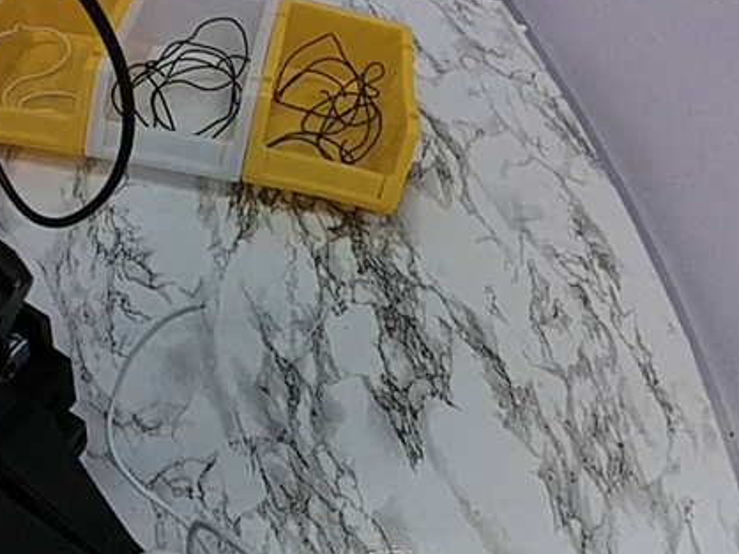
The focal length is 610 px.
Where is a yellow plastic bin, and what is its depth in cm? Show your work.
Location: (310, 30)
Endpoints: (260, 87), (417, 123)
Size in pixels = sqrt((417 - 260)^2 + (123 - 87)^2) = 161 px
Real size ≈ 11.9 cm
Distance from the camera = focal length * real size / size in pixels = 610 * 11.9 / 161 = 45.1 cm
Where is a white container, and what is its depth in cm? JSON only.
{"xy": [168, 6], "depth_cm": 48.4}
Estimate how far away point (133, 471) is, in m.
0.358
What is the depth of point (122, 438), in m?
0.366
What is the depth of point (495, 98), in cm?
60.0
